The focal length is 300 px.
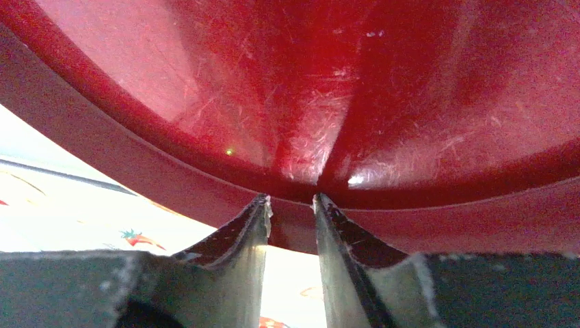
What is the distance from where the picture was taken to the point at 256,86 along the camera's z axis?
111mm

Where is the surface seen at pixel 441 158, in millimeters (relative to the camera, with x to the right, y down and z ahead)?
(56, -3, 109)

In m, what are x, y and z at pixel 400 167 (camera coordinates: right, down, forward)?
(0.043, 0.001, 0.117)

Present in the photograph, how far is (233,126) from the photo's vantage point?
0.420 feet

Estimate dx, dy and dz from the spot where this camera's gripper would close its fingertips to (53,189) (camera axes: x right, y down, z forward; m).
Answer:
(-0.190, 0.002, 0.083)

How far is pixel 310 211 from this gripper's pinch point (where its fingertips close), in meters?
0.012

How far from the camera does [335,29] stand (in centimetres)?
8.8

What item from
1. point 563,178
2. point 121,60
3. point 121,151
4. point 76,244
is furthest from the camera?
point 76,244

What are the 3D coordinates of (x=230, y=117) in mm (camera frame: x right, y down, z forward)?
(-27, -20, 125)

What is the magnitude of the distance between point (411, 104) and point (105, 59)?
0.404 feet

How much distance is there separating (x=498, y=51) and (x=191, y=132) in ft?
0.395

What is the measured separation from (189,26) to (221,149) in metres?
0.056

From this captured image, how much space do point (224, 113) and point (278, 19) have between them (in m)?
0.048

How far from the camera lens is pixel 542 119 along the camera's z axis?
89 mm

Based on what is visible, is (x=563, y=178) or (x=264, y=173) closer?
(x=563, y=178)

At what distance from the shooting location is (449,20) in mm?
78

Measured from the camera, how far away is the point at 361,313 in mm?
60

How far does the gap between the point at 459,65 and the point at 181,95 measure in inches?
4.08

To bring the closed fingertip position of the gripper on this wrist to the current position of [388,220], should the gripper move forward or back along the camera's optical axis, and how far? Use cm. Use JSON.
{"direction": "back", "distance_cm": 2.2}

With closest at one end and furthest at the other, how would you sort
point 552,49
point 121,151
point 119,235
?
point 552,49
point 121,151
point 119,235

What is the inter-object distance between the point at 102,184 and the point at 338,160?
0.564 ft

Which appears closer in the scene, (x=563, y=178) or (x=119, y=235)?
(x=563, y=178)

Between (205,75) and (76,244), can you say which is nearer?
(205,75)

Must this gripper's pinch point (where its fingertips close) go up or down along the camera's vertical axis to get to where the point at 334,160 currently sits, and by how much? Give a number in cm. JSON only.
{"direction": "up", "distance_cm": 1.9}

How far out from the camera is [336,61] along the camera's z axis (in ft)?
0.312

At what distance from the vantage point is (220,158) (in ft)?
0.473

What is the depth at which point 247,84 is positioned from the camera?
11.1 cm
